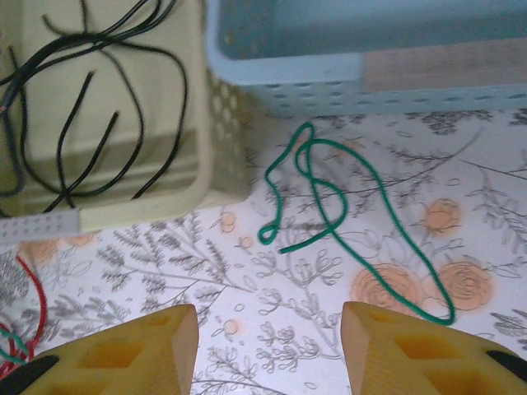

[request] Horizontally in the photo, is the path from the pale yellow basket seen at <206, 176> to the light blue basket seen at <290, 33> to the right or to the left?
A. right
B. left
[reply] A. right
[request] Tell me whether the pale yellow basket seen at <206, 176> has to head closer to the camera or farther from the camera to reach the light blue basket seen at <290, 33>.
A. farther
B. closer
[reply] A. farther
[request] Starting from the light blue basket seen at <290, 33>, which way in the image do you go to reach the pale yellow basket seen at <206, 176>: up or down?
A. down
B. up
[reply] A. down
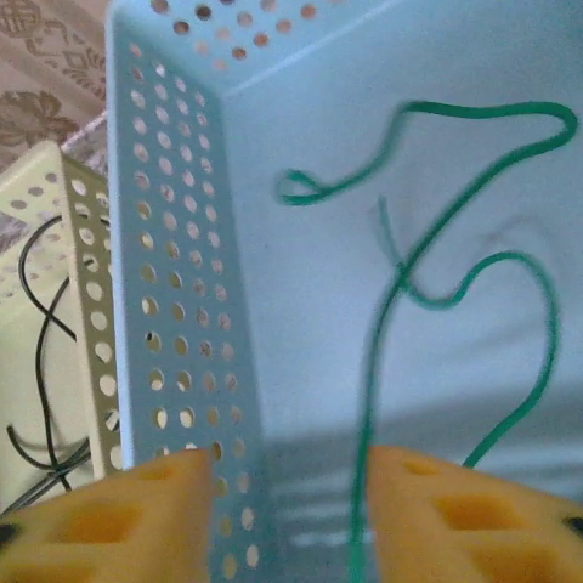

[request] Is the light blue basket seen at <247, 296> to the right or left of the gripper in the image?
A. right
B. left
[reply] B. left
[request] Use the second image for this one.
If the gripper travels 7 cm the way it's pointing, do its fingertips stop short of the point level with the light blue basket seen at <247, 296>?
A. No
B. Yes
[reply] B. Yes
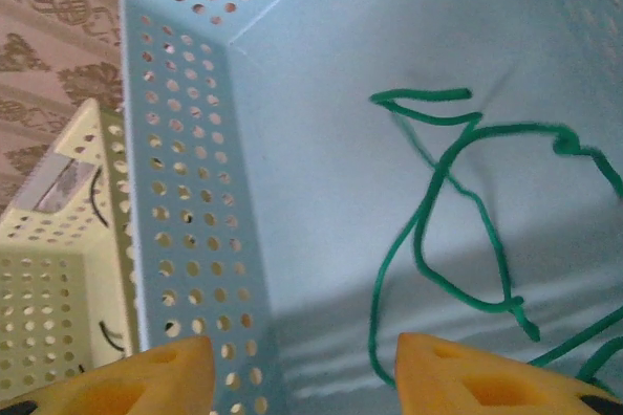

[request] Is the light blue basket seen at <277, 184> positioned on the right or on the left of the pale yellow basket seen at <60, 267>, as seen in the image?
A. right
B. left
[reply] A. right
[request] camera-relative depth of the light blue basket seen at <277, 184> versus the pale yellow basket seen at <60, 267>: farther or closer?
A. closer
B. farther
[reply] A. closer
